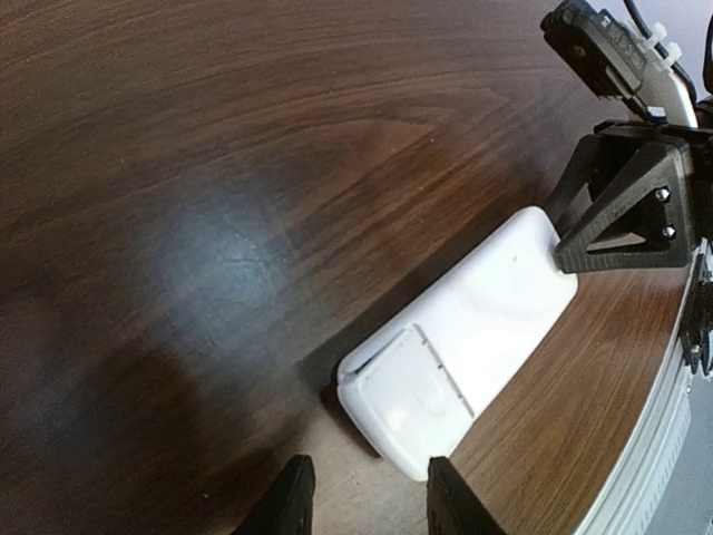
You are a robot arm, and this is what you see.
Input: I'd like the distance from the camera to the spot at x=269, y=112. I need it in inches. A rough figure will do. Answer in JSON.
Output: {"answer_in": 5}
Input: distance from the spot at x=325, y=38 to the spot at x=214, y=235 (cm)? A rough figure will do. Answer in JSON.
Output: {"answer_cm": 11}
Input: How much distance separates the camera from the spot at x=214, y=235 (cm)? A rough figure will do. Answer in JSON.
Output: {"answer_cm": 12}
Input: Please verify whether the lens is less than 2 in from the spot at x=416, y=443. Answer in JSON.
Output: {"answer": false}
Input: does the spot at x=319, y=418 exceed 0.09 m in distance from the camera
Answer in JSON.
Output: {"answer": true}
